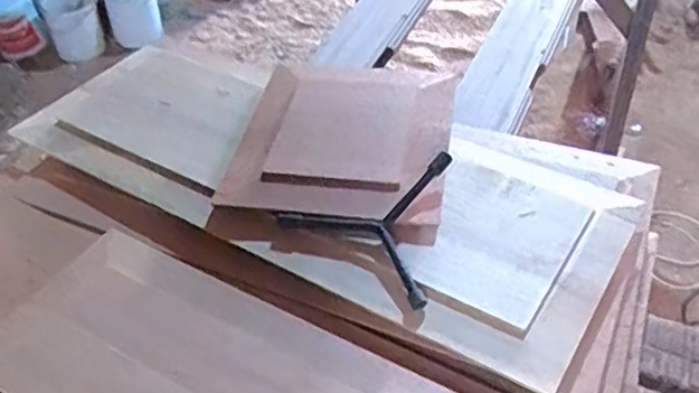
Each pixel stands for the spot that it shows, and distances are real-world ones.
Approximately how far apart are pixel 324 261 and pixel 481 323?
14.4 cm

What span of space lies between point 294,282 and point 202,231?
0.105 meters

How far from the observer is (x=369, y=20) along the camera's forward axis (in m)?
1.066

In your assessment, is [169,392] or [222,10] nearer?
[169,392]

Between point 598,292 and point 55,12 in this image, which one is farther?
point 55,12

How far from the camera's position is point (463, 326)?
0.532 meters

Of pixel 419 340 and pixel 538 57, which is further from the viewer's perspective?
pixel 538 57

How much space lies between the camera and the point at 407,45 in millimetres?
2183

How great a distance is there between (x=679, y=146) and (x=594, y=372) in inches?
62.77

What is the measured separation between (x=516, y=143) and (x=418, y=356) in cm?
30.5

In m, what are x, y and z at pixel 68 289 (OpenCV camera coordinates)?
(-0.237, 0.079, 0.587)

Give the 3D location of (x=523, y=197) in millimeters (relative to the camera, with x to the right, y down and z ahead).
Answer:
(161, 1, 624)

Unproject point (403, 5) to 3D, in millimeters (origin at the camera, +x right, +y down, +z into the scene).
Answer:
(85, -300, 1087)

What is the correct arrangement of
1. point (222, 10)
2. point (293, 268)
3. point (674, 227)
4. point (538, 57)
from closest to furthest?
point (293, 268) → point (538, 57) → point (674, 227) → point (222, 10)

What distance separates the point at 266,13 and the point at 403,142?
1.875 meters

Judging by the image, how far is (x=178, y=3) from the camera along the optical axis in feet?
8.080

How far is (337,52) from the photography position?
1.008 meters

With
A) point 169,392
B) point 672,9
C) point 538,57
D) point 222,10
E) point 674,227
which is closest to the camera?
point 169,392

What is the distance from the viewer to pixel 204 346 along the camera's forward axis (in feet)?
1.719

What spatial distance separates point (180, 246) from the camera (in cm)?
63.9

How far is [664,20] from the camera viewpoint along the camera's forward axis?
2.116m

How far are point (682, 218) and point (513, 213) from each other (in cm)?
131.1

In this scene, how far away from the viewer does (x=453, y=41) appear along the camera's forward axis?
2286 millimetres
